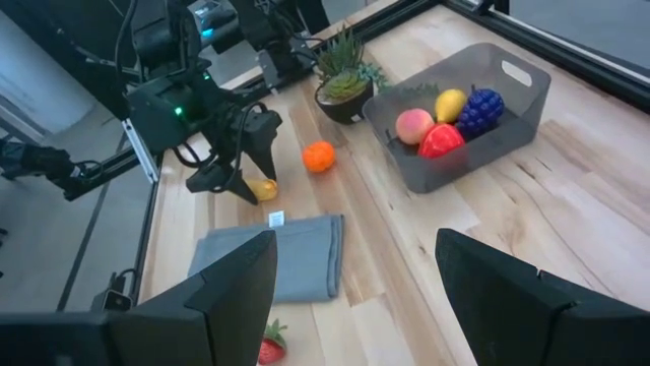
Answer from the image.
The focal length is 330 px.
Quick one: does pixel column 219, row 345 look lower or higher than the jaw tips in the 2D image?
lower
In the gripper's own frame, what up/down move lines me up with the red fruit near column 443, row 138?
down 33mm
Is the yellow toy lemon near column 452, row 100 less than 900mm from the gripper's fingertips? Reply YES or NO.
YES
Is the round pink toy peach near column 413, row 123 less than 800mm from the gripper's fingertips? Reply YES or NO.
YES
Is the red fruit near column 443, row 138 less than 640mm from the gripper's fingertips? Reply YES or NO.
YES
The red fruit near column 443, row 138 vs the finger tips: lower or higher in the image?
higher
